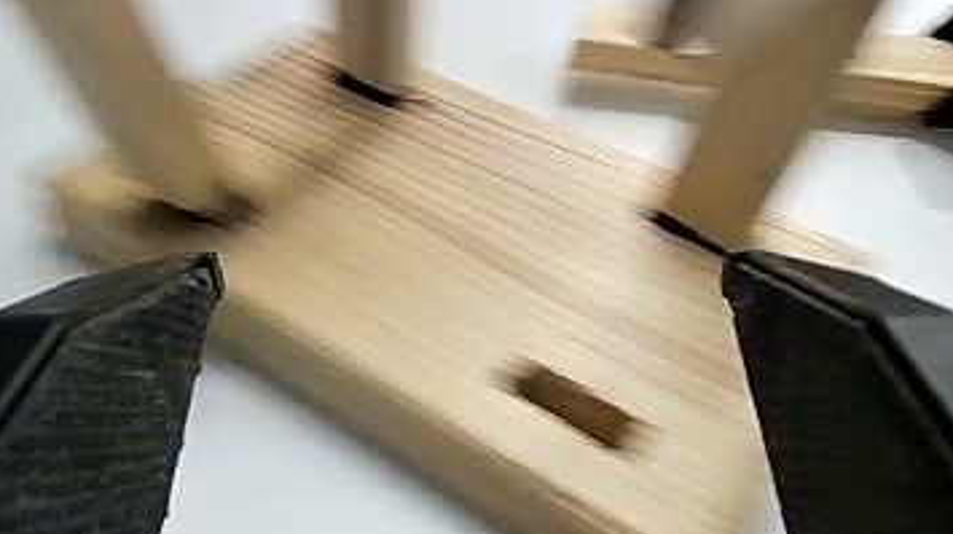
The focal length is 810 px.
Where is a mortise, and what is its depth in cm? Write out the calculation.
Position in the image: (597, 419)
Opposite edges: (518, 371), (631, 439)
Apparent size = sqrt((631 - 518)^2 + (439 - 371)^2) = 132 px
Physical size: about 3.2 cm
Distance from the camera = focal length * physical size / apparent size = 810 * 3.2 / 132 = 19.6 cm
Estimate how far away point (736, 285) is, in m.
0.10
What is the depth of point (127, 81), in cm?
20.4
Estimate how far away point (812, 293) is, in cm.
7.8
